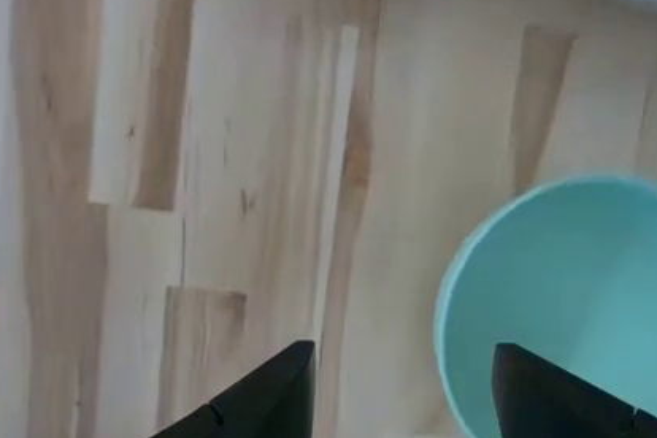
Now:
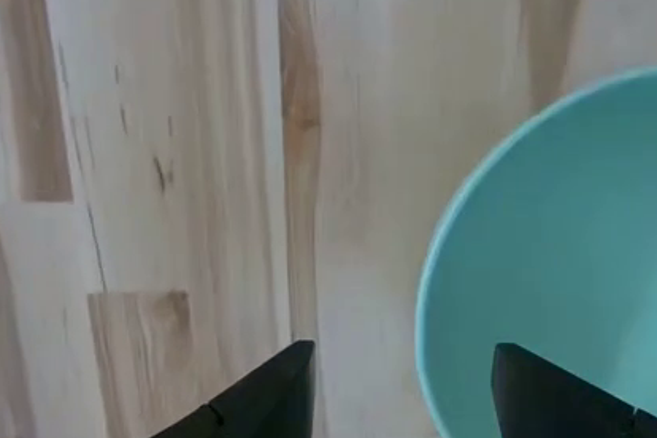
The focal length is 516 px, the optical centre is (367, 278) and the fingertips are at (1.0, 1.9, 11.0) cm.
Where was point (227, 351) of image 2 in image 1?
[270, 345]
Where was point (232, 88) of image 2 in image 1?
[309, 147]
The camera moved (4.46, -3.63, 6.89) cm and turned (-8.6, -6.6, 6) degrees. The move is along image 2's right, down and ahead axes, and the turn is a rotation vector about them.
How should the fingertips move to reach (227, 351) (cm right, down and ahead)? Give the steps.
In image 1: (270, 345)
Lens distortion: small
With the camera's turn undone = (270, 345) rotated by (8.6, 6.6, -6) degrees = (334, 273)
Parallax in x = 334 - 227 = 107 px
Pixels from centre = 334 - 367 = -33 px
Depth = (focal length × move right - pixels from centre × move ahead) / parallax = (516 × 4.46 - (-33) × 6.89) / 107 = (2301.36 - (-227.37)) / 107 = 2528.73 / 107 = 23.6 cm
Right of the camera = (x - centre x) × depth / focal length = (227 - 367) × 23.6 / 516 = -6.4 cm
Down from the camera = (y - centre y) × depth / focal length = (351 - 278) × 23.6 / 516 = 3.3 cm
Offset = (right, down, depth) - fingertips = (-6.4, 3.3, 23.6) - (1.0, 1.9, 11.0) = (-7.4, 1.4, 12.6) cm
Would closing now pinch that exact spot? no
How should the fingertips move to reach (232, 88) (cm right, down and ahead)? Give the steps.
In image 1: (309, 147)
Lens distortion: small
With the camera's turn undone = (309, 147) rotated by (8.6, 6.6, -6) degrees = (349, 66)
Parallax in x = 349 - 232 = 117 px
Pixels from centre = 349 - 367 = -18 px
Depth = (focal length × move right - pixels from centre × move ahead) / parallax = (516 × 4.46 - (-18) × 6.89) / 117 = (2301.36 - (-124.02)) / 117 = 2425.38 / 117 = 20.7 cm
Right of the camera = (x - centre x) × depth / focal length = (232 - 367) × 20.7 / 516 = -5.4 cm
Down from the camera = (y - centre y) × depth / focal length = (88 - 278) × 20.7 / 516 = -7.6 cm
Offset = (right, down, depth) - fingertips = (-5.4, -7.6, 20.7) - (1.0, 1.9, 11.0) = (-6.4, -9.5, 9.7) cm
Would closing now pinch that exact spot? no
